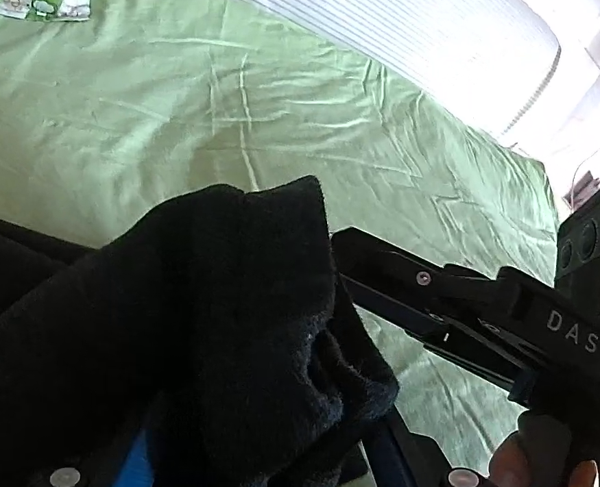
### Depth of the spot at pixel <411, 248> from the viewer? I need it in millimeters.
The depth is 370mm.

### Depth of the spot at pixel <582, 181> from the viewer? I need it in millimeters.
The depth is 1374mm.

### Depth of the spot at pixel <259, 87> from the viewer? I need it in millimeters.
The depth is 455mm.

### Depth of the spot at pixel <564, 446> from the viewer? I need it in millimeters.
The depth is 115mm.

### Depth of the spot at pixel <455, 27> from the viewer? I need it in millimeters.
The depth is 639mm.

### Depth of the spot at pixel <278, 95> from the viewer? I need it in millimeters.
The depth is 461mm.

